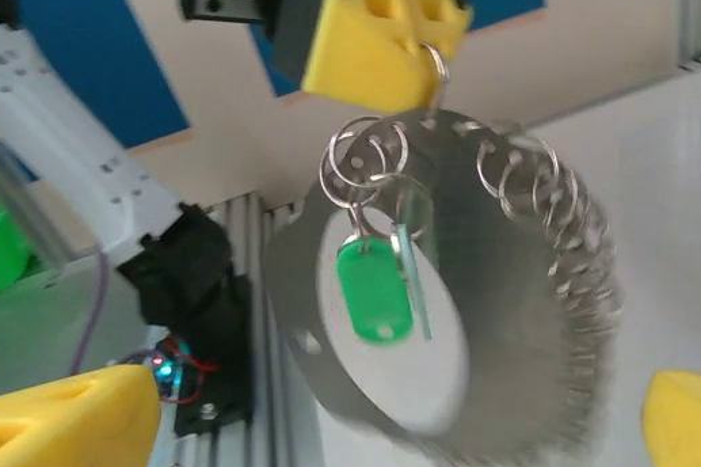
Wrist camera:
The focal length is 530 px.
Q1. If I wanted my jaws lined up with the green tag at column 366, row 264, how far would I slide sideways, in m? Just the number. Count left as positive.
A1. 0.010

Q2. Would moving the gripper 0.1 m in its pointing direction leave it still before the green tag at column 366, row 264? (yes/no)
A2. No.

